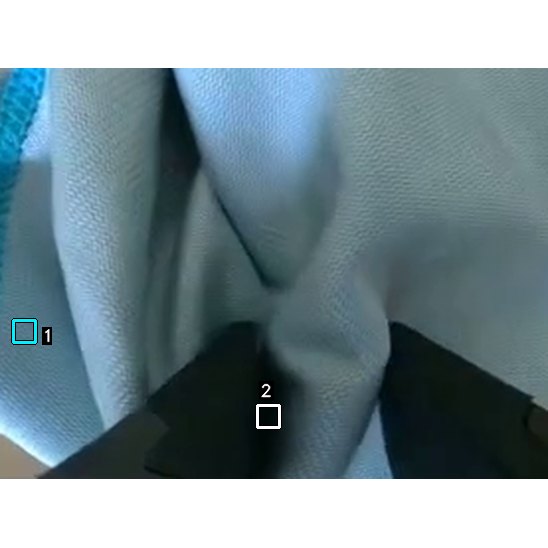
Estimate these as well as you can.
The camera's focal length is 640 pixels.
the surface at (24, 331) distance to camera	10.2 centimeters.
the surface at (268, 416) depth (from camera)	9.9 centimeters.
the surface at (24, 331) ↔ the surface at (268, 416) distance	4.1 centimeters.
